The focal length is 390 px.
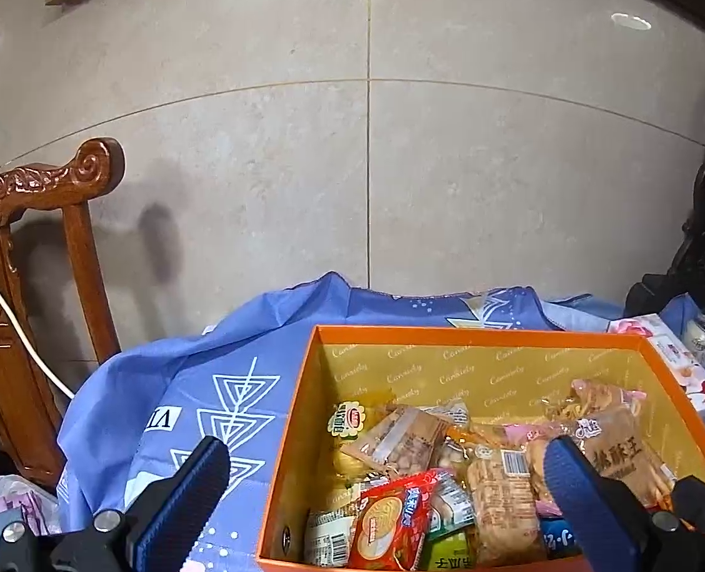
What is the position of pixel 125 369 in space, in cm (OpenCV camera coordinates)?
(-26.9, 8.8, 38.8)

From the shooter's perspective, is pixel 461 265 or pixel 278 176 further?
pixel 461 265

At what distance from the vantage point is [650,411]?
0.273 meters

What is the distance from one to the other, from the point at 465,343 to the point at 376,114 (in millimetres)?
276

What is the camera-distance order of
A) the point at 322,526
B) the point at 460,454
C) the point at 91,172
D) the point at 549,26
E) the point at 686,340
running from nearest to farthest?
the point at 322,526, the point at 460,454, the point at 91,172, the point at 549,26, the point at 686,340

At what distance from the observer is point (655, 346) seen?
0.340 meters

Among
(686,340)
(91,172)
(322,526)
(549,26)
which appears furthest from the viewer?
(686,340)

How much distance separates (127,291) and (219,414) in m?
0.280

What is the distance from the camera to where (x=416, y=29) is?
36.4 centimetres

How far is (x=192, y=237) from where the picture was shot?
1.614 ft

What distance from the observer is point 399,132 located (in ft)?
1.399

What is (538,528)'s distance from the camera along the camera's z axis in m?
0.188

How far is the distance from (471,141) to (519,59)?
0.127 m

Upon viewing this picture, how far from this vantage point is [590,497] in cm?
7.0

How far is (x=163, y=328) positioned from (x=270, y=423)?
0.290 metres

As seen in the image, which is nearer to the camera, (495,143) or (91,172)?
(91,172)

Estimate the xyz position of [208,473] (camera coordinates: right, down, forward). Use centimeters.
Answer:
(-3.9, 4.8, 8.8)

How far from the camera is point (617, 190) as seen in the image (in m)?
0.439

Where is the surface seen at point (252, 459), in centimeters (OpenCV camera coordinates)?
(-10.2, 16.7, 34.3)

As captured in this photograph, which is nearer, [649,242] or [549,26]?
[549,26]

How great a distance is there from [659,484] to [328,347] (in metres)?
0.312

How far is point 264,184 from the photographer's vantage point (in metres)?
0.459

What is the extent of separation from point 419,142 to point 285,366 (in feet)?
1.035
